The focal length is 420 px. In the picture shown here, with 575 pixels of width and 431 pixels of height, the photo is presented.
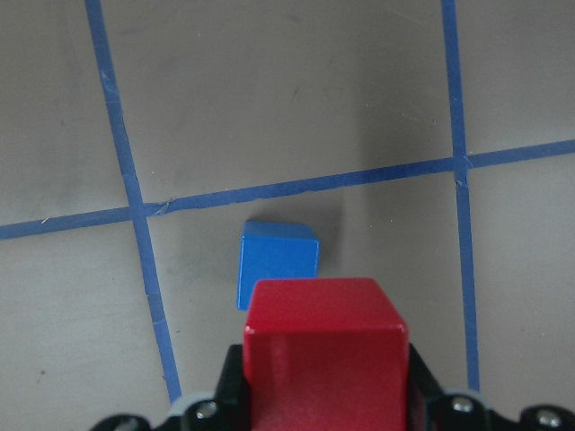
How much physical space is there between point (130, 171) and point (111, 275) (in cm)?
7.8

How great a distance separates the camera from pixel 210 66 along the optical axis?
0.28m

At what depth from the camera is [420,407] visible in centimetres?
12.0

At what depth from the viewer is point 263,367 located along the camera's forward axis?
0.428 feet

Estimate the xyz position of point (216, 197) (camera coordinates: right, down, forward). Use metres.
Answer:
(-0.053, -0.013, 0.300)

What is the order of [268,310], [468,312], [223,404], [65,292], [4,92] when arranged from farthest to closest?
[468,312] → [65,292] → [4,92] → [268,310] → [223,404]

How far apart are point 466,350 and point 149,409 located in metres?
0.26

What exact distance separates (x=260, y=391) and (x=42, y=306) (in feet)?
0.80

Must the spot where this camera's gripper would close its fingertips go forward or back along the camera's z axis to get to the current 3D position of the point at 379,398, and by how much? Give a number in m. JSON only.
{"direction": "back", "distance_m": 0.030}

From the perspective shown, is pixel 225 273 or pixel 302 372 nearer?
pixel 302 372

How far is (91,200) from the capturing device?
0.29 metres

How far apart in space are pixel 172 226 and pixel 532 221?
0.27 metres

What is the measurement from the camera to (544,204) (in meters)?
0.32

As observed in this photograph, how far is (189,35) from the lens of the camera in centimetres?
28.0

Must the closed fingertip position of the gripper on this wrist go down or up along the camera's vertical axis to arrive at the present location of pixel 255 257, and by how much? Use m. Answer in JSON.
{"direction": "up", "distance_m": 0.032}

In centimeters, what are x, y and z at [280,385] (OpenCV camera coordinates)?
(-0.3, 5.4, 13.1)

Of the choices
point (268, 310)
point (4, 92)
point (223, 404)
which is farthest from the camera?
point (4, 92)

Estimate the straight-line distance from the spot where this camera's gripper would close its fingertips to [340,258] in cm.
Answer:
15.8

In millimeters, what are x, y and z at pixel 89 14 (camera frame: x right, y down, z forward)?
(-131, -132, 273)

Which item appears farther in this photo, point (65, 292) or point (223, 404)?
point (65, 292)

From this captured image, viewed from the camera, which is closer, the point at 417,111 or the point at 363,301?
the point at 363,301

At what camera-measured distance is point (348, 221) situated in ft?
1.02

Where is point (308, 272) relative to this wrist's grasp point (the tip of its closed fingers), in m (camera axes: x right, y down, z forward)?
(0.000, -0.022, 0.103)

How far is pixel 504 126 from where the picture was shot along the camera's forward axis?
12.05 inches

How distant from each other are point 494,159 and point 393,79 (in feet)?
0.32

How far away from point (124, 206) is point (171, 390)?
0.478 feet

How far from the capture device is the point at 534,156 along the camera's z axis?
31.2cm
